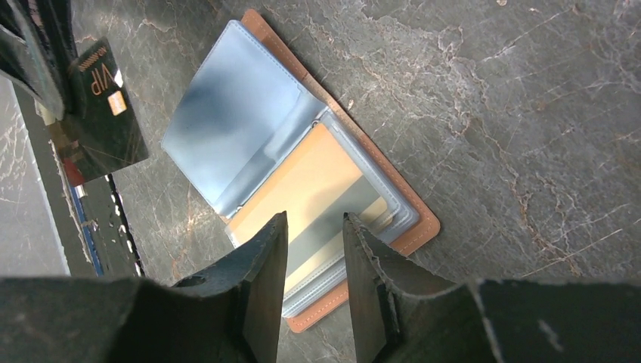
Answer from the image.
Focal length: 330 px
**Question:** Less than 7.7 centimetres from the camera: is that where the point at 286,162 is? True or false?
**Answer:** False.

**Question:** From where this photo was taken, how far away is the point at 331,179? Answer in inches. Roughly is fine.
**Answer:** 6

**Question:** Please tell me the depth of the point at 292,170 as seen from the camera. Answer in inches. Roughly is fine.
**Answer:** 7

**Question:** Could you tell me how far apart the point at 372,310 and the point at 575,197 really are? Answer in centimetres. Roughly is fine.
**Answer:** 10

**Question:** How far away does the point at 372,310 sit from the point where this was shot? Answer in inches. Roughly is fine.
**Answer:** 3

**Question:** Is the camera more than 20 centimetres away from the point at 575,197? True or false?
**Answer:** False.

